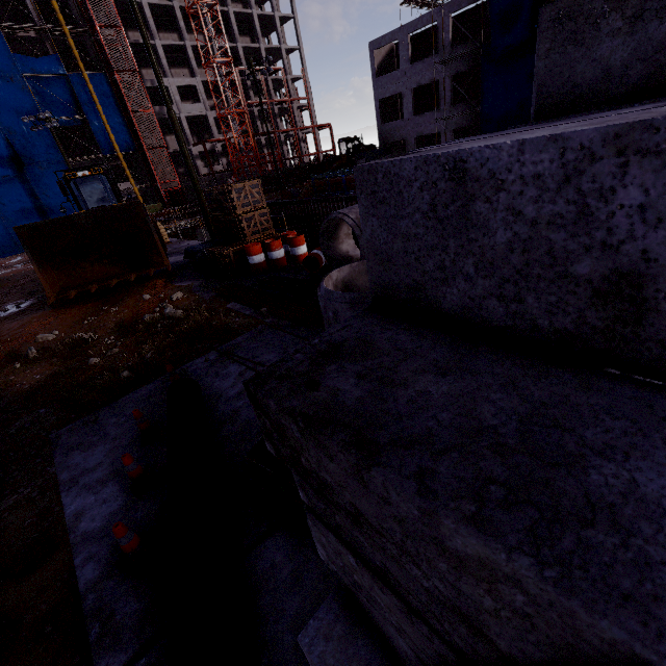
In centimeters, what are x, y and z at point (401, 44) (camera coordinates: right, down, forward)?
(618, -2618, 3019)

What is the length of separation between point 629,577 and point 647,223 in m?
0.59

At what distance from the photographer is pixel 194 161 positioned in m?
49.2

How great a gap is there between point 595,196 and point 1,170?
169ft

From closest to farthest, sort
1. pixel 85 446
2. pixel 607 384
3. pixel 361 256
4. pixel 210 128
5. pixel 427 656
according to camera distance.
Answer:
pixel 607 384 → pixel 427 656 → pixel 85 446 → pixel 361 256 → pixel 210 128

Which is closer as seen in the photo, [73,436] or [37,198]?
[73,436]

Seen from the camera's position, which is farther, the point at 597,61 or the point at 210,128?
the point at 210,128

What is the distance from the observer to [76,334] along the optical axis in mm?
8375

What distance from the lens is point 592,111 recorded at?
161 cm

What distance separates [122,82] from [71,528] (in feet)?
182

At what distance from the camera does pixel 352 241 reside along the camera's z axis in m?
9.88

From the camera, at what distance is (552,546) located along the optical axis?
1.59 feet

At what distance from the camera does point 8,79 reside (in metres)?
33.8

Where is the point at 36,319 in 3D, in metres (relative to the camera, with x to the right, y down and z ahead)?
(-9.05, -0.40, 10.18)

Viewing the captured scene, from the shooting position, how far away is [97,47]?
38625 mm

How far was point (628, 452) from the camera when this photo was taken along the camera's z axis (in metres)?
0.59

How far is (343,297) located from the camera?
15.1 feet

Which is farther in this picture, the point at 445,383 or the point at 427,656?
the point at 427,656

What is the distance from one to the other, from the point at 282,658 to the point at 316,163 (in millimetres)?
38786

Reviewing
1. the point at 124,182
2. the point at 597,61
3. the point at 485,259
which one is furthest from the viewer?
the point at 124,182

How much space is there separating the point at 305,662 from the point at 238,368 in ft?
13.7

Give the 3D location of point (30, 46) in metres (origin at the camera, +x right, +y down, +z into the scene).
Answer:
(-33.50, -31.77, 36.91)

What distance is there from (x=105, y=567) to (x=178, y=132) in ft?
52.0
